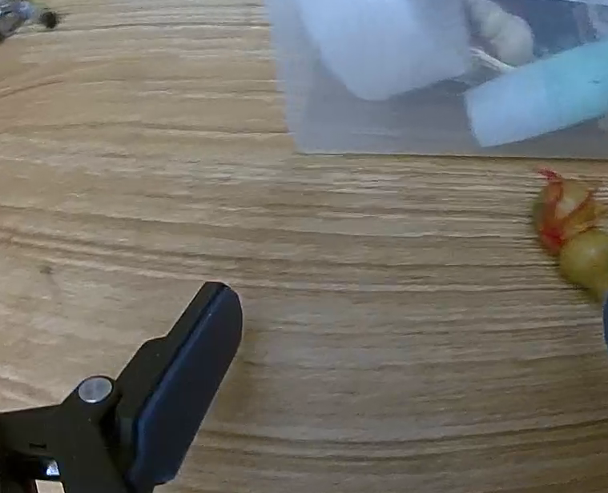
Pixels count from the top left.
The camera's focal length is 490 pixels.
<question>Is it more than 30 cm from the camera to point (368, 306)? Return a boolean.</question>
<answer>False</answer>
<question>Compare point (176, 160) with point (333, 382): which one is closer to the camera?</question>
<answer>Point (333, 382)</answer>
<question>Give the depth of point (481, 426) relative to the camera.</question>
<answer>11.9 cm</answer>
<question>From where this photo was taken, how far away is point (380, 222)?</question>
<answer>14.7 cm</answer>
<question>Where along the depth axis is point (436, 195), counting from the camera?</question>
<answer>15.0 cm</answer>
